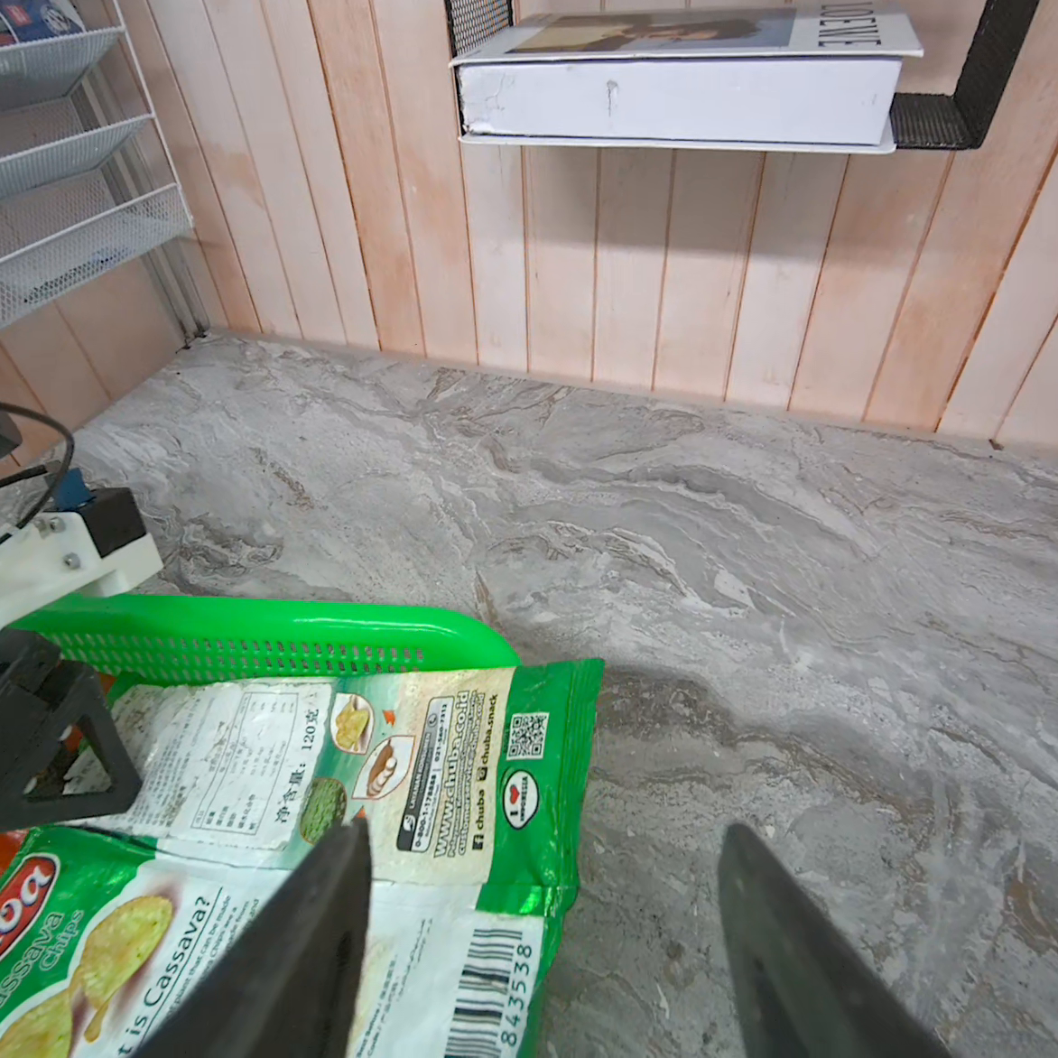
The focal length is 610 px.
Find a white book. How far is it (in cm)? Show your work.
Location: (700, 78)
Opposite edges: (457, 77), (897, 77)
Apparent size = 897 - 457 = 440 px
True size ~ 25.7 cm
Distance = focal length * true size / apparent size = 610 * 25.7 / 440 = 35.6 cm
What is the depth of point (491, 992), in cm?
22.6
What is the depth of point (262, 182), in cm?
68.9
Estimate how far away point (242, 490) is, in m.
0.57
